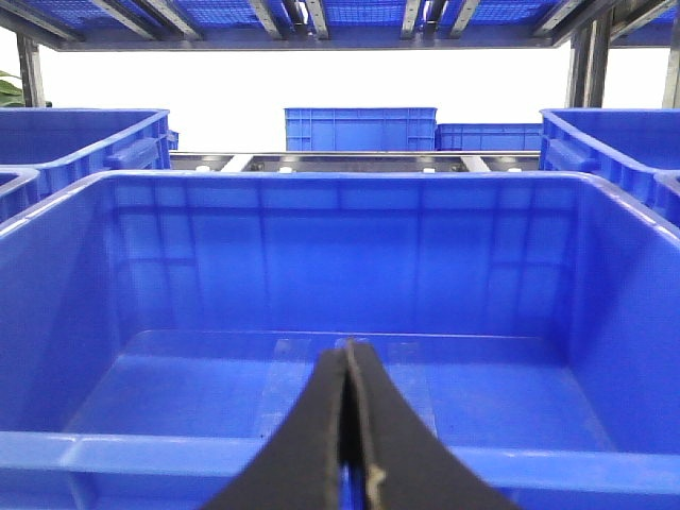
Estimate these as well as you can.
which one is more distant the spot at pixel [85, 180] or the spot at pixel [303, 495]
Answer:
The spot at pixel [85, 180].
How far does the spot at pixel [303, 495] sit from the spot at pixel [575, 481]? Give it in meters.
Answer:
Around 0.129 metres.
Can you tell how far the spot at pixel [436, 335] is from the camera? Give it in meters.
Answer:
Around 0.501 metres.
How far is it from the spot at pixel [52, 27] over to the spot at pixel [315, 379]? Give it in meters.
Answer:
Around 2.200 metres.
